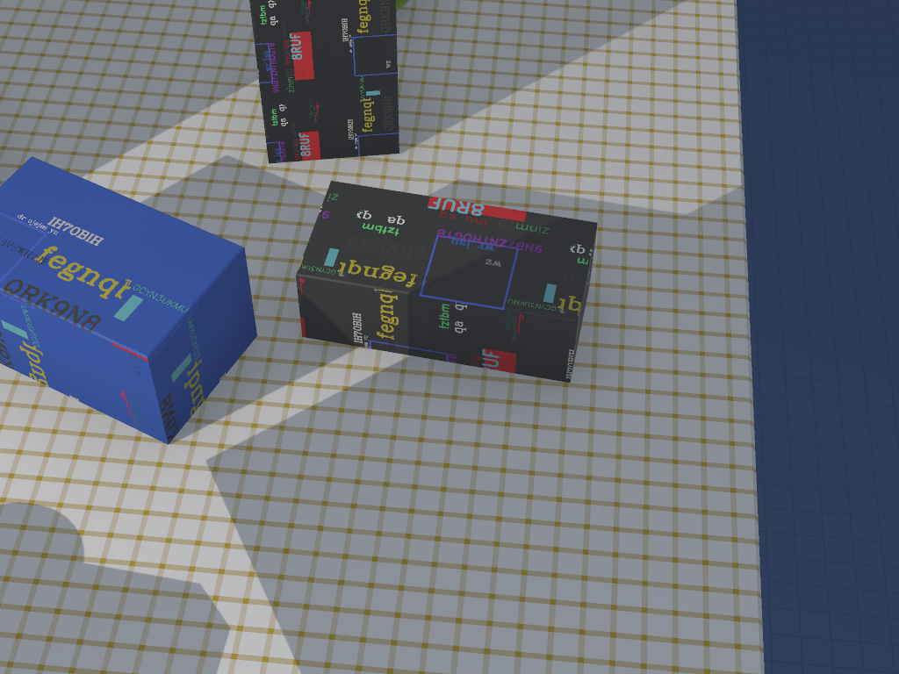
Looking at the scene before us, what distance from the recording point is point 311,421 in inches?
27.34

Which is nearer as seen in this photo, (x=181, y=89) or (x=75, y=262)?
(x=75, y=262)

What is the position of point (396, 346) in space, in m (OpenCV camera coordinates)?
(-0.026, 0.004, 0.716)

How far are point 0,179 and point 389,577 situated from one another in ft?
1.071

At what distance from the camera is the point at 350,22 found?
73.6 centimetres

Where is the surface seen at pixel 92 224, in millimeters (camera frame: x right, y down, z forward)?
(-166, -52, 684)

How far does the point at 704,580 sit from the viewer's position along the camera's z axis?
2.108 feet

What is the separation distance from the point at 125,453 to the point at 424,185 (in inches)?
8.80

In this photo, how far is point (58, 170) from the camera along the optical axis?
0.706 m

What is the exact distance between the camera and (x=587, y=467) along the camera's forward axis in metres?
0.680

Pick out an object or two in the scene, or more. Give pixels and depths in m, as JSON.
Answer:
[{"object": "box", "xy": [447, 280], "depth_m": 0.689}]

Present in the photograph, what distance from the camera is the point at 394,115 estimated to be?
787 mm

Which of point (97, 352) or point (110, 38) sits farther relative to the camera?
point (110, 38)

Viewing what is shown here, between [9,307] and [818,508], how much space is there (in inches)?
39.15

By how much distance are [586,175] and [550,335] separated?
147mm

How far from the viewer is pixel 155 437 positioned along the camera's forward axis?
0.685 meters

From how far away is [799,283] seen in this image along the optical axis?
65.00 inches

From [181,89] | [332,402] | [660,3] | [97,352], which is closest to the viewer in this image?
[97,352]
